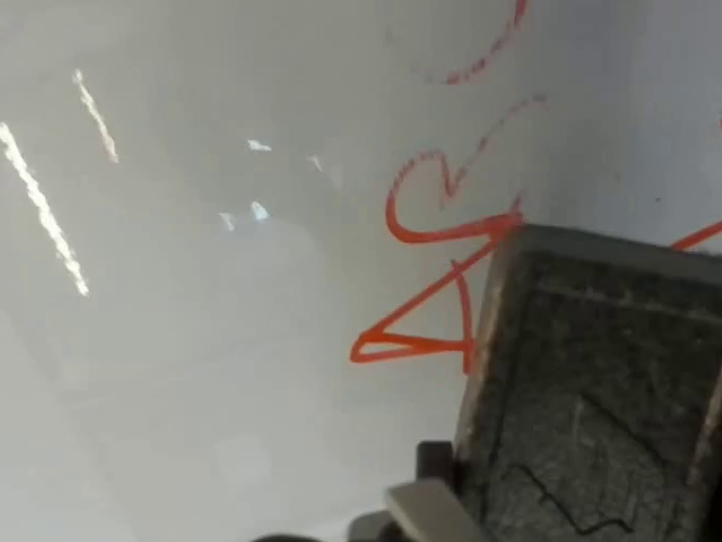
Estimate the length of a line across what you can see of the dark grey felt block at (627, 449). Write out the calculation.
True span ≈ 4.7 cm
Opposite edges: (464, 396), (717, 478)
Apparent span = sqrt((717 - 464)^2 + (478 - 396)^2) = 266 px
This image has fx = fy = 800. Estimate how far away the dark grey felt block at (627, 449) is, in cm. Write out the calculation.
Depth = focal length * true span / apparent span = 800 * 4.7 / 266 = 14.1 cm
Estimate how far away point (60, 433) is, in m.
0.241
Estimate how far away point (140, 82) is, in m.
0.199
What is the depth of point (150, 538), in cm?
26.5
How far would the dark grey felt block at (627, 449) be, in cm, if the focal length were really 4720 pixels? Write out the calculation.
Depth = focal length * true span / apparent span = 4720 * 4.7 / 266 = 83.4 cm
